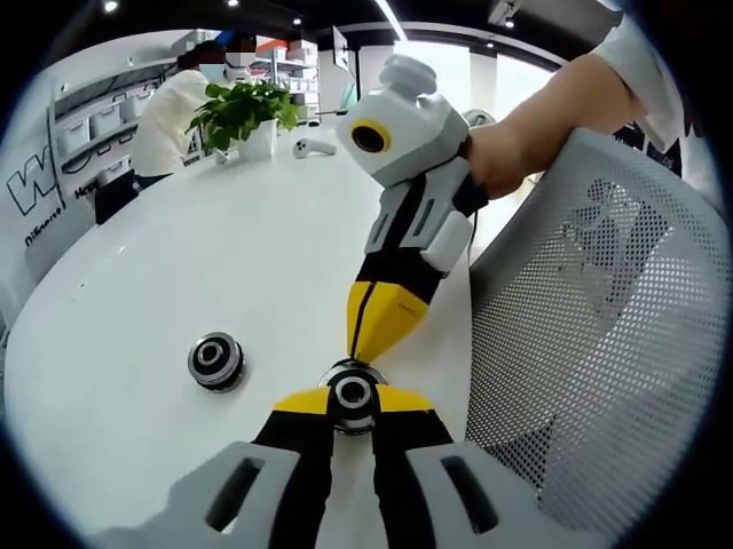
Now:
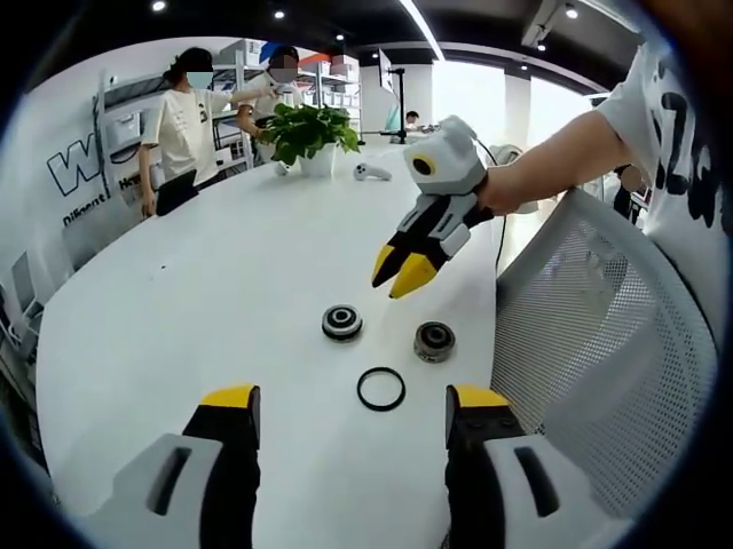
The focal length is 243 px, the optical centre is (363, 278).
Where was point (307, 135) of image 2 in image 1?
[240, 114]
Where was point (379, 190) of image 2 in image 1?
[319, 165]
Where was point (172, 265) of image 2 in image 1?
[91, 283]
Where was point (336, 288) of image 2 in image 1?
[226, 302]
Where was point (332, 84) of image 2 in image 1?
[289, 69]
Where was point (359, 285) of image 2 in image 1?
[257, 294]
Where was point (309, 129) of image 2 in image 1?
[242, 108]
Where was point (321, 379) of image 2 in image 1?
[192, 448]
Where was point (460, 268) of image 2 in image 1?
hidden
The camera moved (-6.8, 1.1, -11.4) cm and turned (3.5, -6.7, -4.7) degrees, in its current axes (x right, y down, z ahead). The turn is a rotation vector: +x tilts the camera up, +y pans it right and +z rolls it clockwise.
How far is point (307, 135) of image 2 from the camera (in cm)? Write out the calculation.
Same point in image 1: (240, 114)
Lens distortion: too large to triangulate
Depth by eye ≈ 70.5 cm
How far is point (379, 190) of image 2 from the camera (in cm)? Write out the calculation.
Same point in image 1: (319, 165)
Lens distortion: too large to triangulate
Depth by eye ≈ 67.3 cm
